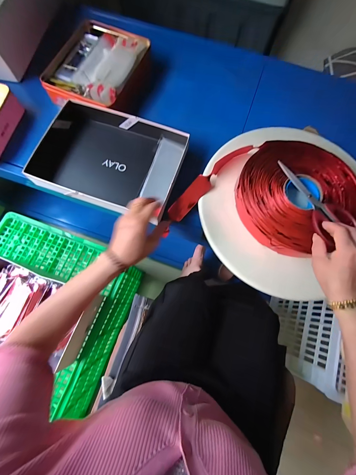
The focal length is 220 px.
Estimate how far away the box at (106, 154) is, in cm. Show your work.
Edge pixels: (42, 136), (175, 181)
True span ≈ 33.5 cm
Span in pixels = √((175 - 42)² + (181 - 136)²) = 140 px
Depth = focal length × true span / span in pixels = 220 × 33.5 / 140 = 52.6 cm
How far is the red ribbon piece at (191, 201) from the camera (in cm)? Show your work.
Edge pixels: (209, 177), (169, 219)
True span ≈ 12.9 cm
Span in pixels = √((209 - 169)² + (219 - 177)²) = 58 px
Depth = focal length × true span / span in pixels = 220 × 12.9 / 58 = 48.9 cm
